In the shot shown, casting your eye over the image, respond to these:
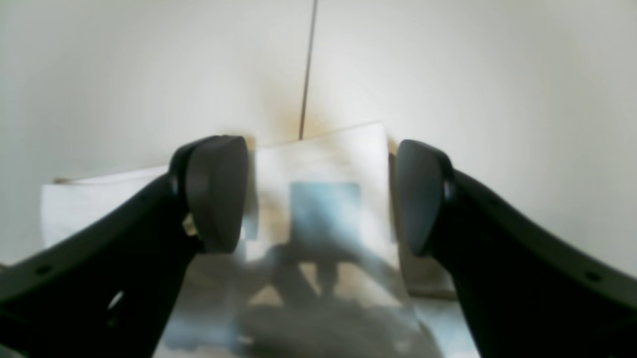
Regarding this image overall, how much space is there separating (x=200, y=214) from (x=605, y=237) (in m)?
0.193

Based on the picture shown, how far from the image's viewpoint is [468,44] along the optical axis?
0.135m

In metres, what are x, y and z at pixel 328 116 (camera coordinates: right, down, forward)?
(0.004, -0.032, 0.137)

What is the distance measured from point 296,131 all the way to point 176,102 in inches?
2.46

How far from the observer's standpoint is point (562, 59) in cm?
13.5

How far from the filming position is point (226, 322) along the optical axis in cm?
14.6

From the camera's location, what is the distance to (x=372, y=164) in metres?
0.137

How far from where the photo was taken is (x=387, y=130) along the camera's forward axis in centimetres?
13.7

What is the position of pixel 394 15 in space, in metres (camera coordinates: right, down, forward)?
(0.037, -0.081, 0.134)

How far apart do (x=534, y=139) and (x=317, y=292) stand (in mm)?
135

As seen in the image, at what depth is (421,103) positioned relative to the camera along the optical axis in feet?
0.447

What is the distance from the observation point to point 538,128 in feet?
0.448

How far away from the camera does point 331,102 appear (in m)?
0.137

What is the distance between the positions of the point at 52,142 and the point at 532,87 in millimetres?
247

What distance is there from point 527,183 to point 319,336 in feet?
0.436

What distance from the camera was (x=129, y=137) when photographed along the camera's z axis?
0.139 meters

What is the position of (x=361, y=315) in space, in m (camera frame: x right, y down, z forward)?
(0.022, 0.071, 0.141)

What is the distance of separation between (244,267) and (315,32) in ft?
0.412
